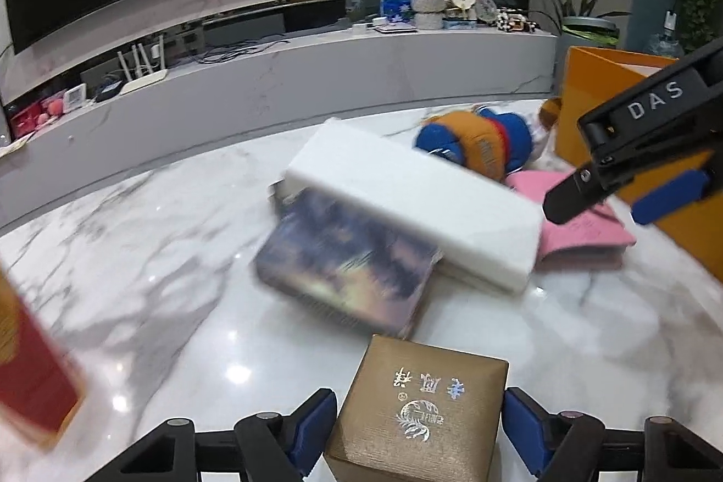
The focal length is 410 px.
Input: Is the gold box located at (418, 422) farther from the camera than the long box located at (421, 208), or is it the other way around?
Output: The long box is further.
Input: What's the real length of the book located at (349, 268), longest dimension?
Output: 8.5 cm.
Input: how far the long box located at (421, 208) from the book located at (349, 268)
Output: Approximately 5.3 cm.
